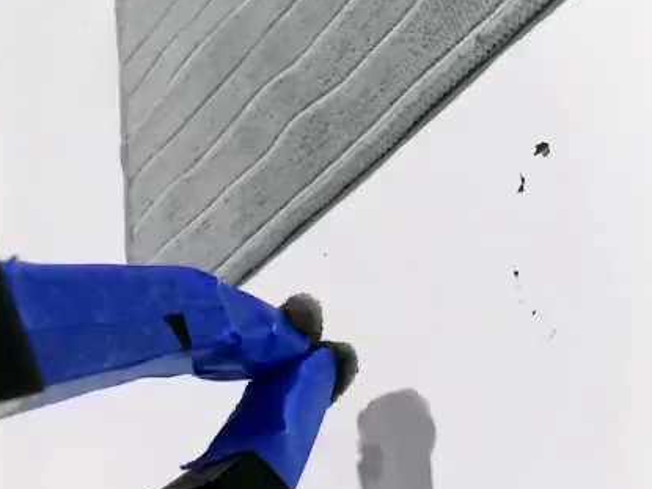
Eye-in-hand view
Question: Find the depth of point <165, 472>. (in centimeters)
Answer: 19.5 cm from the camera.

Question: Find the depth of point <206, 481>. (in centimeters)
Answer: 9.5 cm from the camera.

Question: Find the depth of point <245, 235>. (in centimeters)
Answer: 20.3 cm from the camera.

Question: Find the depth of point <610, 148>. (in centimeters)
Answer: 13.1 cm from the camera.

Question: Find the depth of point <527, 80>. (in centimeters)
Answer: 15.2 cm from the camera.

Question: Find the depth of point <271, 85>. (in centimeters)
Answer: 22.2 cm from the camera.

